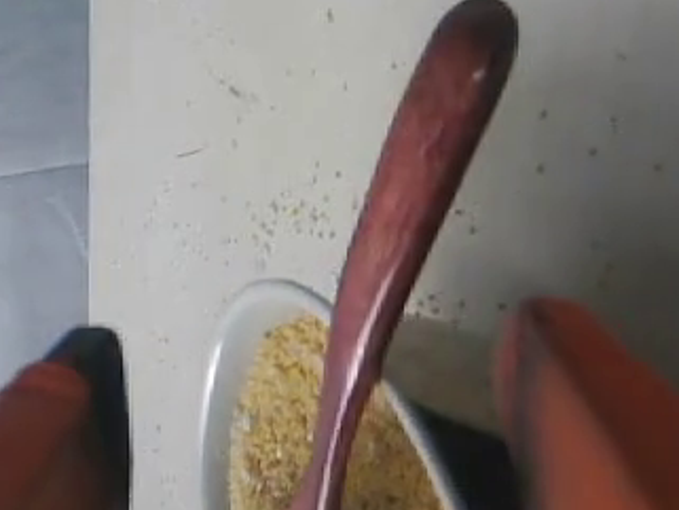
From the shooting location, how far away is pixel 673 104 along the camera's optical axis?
0.182 metres

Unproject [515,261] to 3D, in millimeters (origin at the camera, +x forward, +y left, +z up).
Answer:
(229, -38, -1)

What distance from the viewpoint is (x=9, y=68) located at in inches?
23.88

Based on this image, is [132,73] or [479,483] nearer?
[479,483]

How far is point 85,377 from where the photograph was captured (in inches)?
4.07

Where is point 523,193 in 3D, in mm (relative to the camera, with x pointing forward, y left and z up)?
(223, -39, 13)

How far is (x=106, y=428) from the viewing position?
110mm

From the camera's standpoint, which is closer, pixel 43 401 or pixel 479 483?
pixel 43 401

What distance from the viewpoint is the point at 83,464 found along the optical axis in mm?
102

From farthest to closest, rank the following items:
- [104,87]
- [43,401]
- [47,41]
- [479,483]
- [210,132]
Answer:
[47,41] > [104,87] > [210,132] > [479,483] > [43,401]

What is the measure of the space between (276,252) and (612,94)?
164 mm

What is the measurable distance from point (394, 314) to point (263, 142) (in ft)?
0.608

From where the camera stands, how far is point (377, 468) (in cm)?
19.6

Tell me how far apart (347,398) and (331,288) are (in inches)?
5.51

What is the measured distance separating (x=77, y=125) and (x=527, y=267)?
476mm

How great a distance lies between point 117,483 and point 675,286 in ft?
0.370

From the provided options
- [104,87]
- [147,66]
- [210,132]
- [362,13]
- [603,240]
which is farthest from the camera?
[104,87]

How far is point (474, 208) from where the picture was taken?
23.9 centimetres

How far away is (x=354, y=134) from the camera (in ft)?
0.925

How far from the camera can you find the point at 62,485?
0.096 m

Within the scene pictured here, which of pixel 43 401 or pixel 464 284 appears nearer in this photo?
pixel 43 401

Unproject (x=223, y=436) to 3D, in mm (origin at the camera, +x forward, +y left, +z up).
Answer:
(253, 27, -42)

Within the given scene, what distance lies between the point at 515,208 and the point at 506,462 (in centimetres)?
6.5
